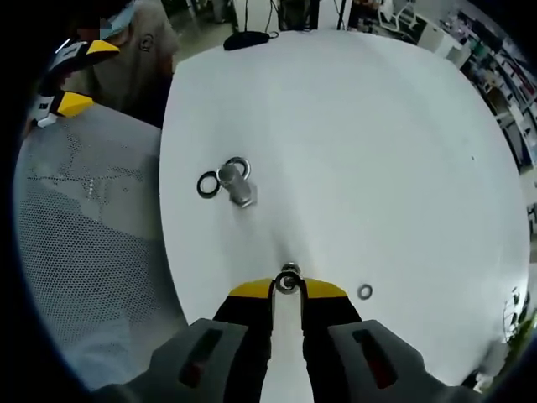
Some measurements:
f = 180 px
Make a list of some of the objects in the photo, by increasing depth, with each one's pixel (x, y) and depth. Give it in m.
- silver metal bolt: [286, 285]; 0.117 m
- silver metal bolt: [243, 193]; 0.174 m

